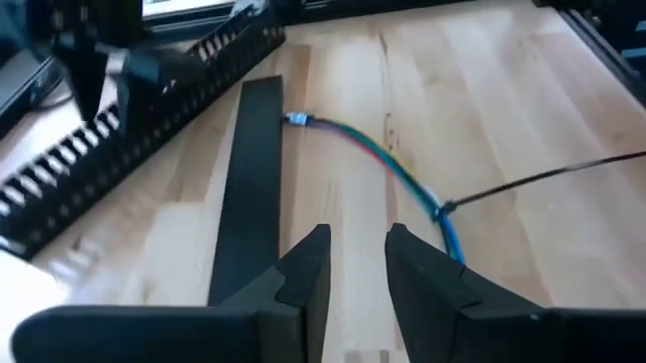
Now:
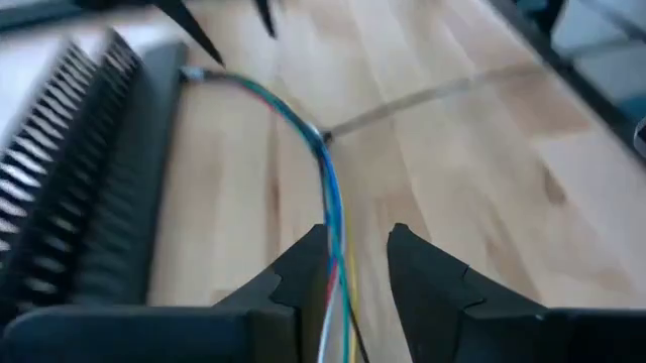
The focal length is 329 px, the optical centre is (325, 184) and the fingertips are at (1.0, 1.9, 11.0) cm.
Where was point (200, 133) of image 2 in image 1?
[310, 180]
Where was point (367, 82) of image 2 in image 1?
[484, 150]
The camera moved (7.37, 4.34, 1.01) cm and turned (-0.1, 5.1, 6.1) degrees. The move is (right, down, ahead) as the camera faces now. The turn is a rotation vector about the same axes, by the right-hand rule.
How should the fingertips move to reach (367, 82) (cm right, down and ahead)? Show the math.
Match in image 1: (484, 150)
Lens distortion: small
Without the rotation = (484, 150) rotated by (0.1, -5.1, -6.1) degrees = (445, 136)
Parallax in x = 445 - 367 = 78 px
Pixels from centre = 445 - 325 = 120 px
Depth = (focal length · move right - pixels from centre · move ahead) / parallax = (329 · 7.37 - 120 · 1.01) / 78 = (2424.73 - 121.2) / 78 = 2303.53 / 78 = 29.5 cm
Right of the camera ≈ 3.8 cm
Down from the camera ≈ -9.3 cm
From the fingertips = (right, down, depth) - fingertips = (3.8, -9.3, 29.5) - (1.0, 1.9, 11.0) = (2.8, -11.2, 18.5) cm
Is that point where the fingertips would close? no
